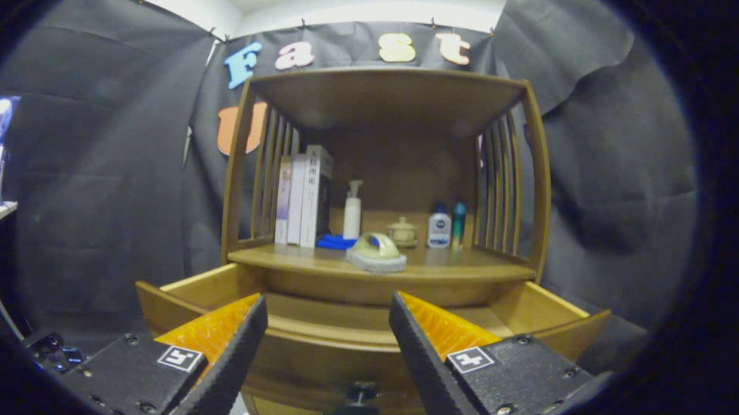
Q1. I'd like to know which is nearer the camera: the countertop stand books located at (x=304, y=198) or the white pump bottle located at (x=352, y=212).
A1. countertop stand books

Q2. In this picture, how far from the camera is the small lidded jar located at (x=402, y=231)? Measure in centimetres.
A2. 62.3

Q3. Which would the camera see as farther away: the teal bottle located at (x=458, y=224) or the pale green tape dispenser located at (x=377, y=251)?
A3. teal bottle

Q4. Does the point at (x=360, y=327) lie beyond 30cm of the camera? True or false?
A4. True.

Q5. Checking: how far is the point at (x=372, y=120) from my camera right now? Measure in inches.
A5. 24.0

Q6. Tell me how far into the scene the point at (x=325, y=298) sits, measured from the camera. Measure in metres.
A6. 0.466

